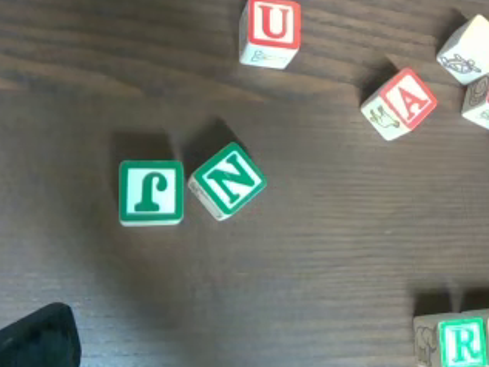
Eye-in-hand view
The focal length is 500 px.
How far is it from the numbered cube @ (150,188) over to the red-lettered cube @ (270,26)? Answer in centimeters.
11.2 cm

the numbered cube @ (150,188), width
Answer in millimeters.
30 mm

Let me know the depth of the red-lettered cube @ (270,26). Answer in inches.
11.2 in

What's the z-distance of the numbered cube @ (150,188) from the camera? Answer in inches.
9.7 in

